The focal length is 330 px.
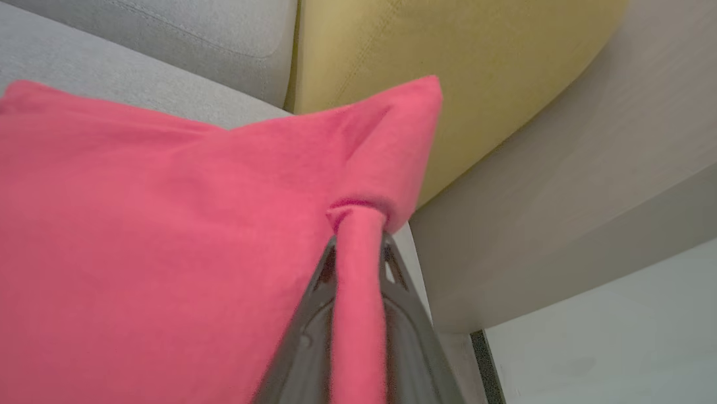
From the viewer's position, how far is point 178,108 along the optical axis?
0.911 feet

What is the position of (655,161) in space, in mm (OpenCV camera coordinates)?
(340, -47, 365)

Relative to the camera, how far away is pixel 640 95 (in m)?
0.386

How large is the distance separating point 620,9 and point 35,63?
0.590 meters

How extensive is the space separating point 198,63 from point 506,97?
396mm

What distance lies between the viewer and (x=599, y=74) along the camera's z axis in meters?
0.425

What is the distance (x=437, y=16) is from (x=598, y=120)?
252 mm

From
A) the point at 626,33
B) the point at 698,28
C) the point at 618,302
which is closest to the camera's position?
the point at 698,28

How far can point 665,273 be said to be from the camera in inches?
19.89

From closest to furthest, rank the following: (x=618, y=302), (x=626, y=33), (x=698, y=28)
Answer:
(x=698, y=28) → (x=626, y=33) → (x=618, y=302)

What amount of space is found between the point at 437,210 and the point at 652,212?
30.9 centimetres

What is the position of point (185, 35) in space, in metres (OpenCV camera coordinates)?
(-0.204, -0.196, 0.385)

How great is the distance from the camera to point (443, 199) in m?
0.606

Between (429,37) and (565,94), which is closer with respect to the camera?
(429,37)

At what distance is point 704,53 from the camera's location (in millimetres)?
339

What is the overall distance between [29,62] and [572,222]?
0.569 meters

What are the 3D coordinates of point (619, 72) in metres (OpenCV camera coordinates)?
(0.327, -0.162, 0.406)

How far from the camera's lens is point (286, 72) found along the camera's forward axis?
504 millimetres

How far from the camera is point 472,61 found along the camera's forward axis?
1.299 feet

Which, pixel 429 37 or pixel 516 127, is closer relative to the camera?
pixel 429 37

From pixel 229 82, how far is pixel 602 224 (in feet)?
1.671

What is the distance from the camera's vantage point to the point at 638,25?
0.395 m
